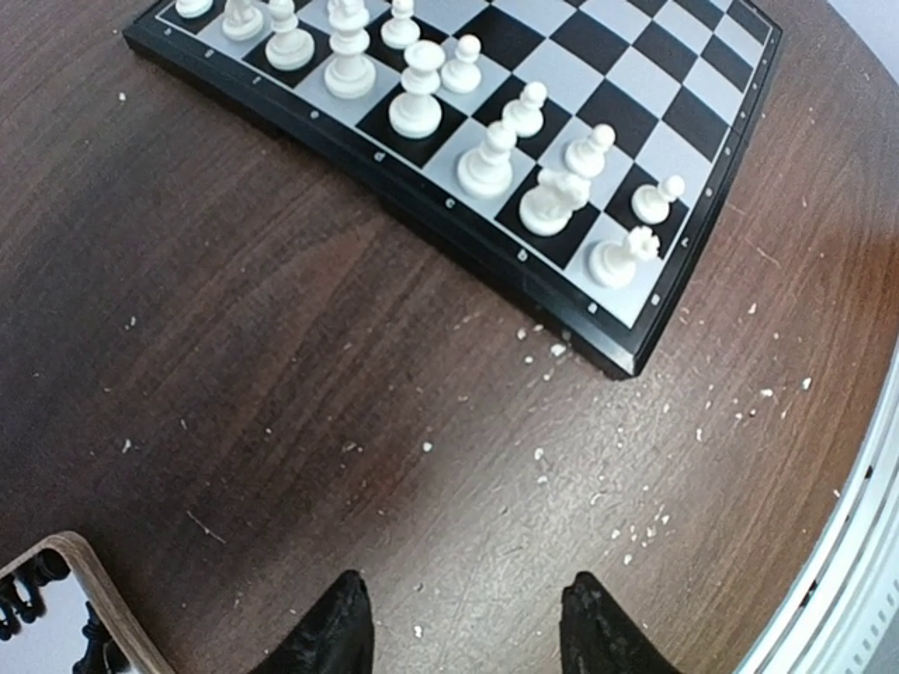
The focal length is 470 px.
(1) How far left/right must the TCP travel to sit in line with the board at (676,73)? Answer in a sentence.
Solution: The horizontal offset in the image from the tool tip to the board at (676,73) is 0.104m to the right.
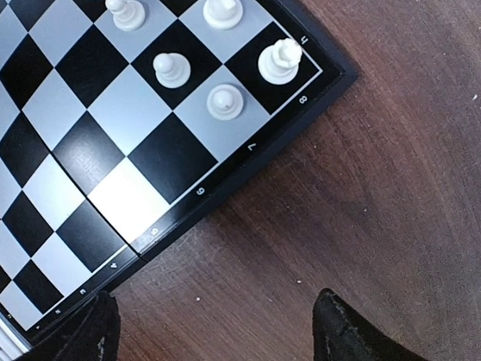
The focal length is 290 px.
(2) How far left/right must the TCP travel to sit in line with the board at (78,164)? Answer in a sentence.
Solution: The horizontal offset in the image from the tool tip to the board at (78,164) is 0.070m to the left.
